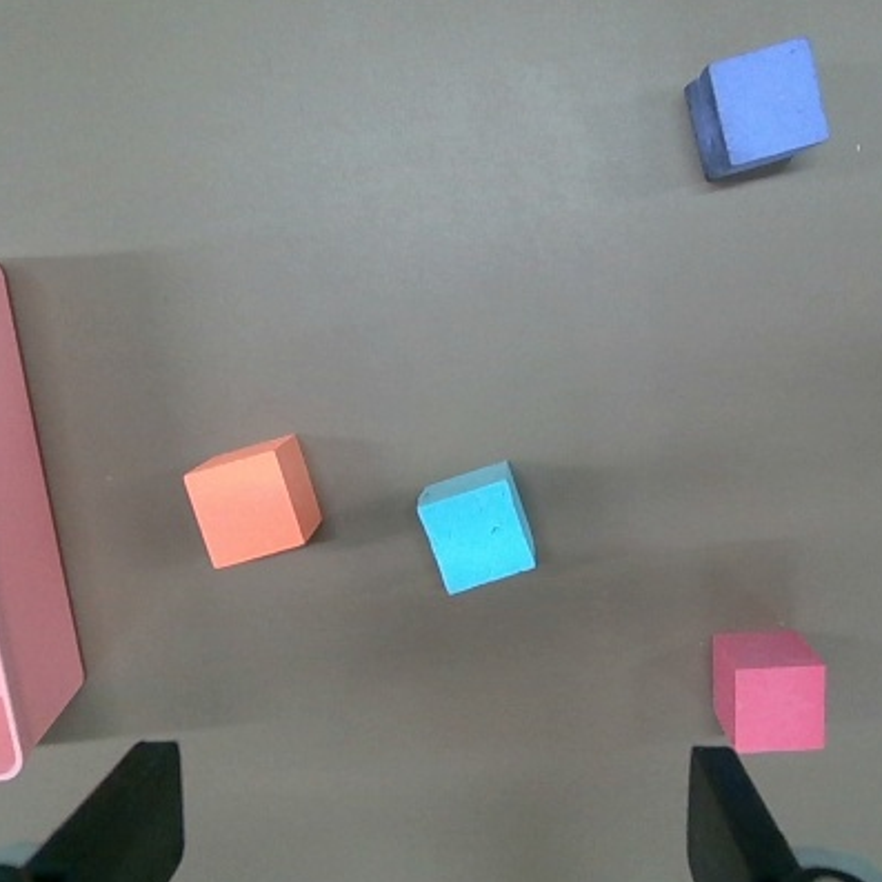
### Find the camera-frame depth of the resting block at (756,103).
48.3 cm

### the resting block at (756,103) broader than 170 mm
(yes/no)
no

